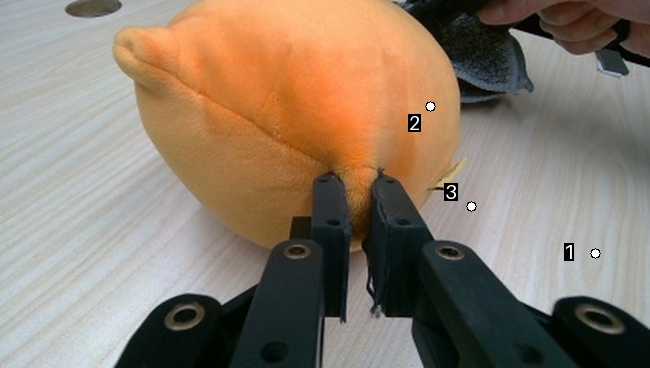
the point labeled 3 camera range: 195 millimetres
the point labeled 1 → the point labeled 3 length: 68 millimetres
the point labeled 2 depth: 116 millimetres
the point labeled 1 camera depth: 180 millimetres
